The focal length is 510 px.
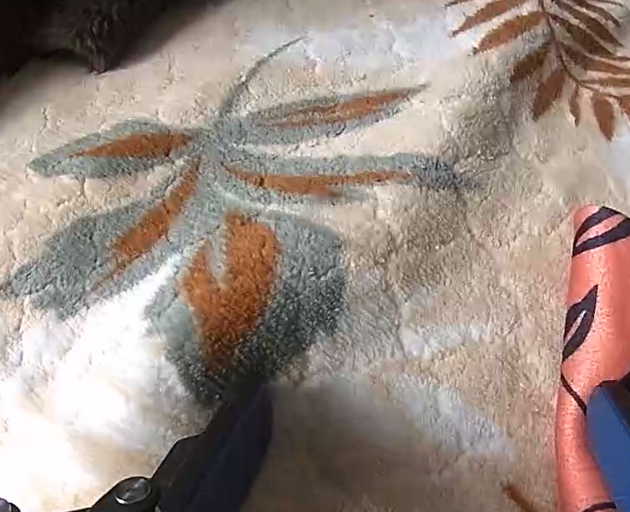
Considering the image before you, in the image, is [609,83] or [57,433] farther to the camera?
[609,83]

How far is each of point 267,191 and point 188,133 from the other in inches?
1.92

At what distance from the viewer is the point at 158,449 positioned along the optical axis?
10.7 cm

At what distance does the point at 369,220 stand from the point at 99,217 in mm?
95

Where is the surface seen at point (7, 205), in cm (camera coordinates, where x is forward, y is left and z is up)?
(18.3, 12.8, 2.0)

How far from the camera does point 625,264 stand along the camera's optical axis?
0.121 m

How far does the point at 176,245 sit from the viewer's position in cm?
15.8

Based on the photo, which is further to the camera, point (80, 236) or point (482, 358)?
point (80, 236)

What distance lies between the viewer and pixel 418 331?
0.447 feet

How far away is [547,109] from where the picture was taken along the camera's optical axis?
7.34 inches

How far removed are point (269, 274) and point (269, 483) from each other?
5.7 cm

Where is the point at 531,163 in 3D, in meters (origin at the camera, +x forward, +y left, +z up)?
(0.170, -0.077, 0.034)

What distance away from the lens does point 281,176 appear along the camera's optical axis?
0.169 meters

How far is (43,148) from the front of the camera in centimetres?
19.9

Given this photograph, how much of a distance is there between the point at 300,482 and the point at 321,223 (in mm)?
75

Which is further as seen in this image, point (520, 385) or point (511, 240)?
point (511, 240)

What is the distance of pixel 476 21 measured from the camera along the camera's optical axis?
0.208m

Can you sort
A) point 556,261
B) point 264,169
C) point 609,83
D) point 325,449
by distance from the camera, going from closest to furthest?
point 325,449
point 556,261
point 264,169
point 609,83

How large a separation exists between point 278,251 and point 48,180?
109 mm

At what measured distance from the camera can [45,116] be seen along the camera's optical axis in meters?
0.213

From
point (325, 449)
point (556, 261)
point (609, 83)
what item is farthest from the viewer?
point (609, 83)

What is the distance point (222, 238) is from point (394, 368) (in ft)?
0.212

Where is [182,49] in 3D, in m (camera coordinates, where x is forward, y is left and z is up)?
(0.223, 0.066, 0.095)
